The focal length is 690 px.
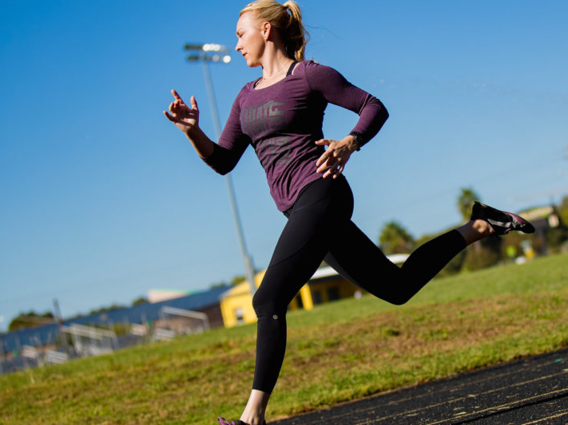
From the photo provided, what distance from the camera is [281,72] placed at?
3.64 meters

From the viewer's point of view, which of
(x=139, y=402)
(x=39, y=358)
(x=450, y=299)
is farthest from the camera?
(x=39, y=358)

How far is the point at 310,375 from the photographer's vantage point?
8863mm

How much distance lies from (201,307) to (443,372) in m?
61.1

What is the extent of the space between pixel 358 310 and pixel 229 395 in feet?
40.6

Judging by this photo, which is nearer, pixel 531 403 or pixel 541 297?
pixel 531 403

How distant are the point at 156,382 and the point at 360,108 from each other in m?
7.58

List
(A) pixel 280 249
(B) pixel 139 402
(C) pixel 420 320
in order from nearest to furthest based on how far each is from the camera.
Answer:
(A) pixel 280 249 → (B) pixel 139 402 → (C) pixel 420 320

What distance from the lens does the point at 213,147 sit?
3.82 meters

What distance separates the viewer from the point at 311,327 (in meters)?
14.4

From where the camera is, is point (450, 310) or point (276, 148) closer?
point (276, 148)

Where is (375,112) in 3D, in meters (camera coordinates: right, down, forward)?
(0.47, -0.51, 3.45)

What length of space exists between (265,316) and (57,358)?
98.5ft

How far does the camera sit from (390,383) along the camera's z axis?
23.7 ft

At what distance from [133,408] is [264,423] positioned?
5763mm

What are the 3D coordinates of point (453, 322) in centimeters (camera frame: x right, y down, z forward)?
(270, 176, 1083)

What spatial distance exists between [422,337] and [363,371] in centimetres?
210

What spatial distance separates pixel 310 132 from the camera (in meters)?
3.51

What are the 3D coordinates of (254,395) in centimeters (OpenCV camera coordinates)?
(-14, 86, 326)

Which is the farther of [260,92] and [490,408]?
[490,408]

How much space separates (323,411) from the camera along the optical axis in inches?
253

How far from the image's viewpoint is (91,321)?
7742 cm

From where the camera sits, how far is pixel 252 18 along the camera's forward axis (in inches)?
148
